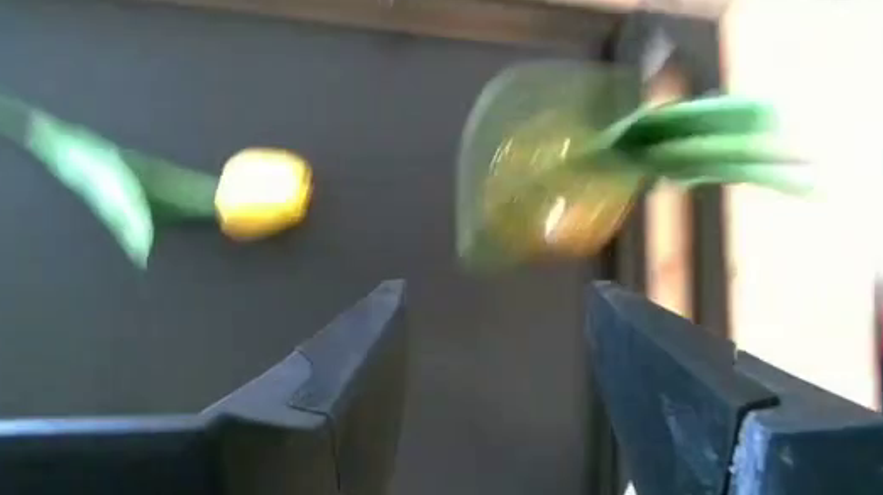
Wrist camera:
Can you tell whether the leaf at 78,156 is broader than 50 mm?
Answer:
No.
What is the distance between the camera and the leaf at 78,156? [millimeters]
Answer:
Approx. 306 mm.
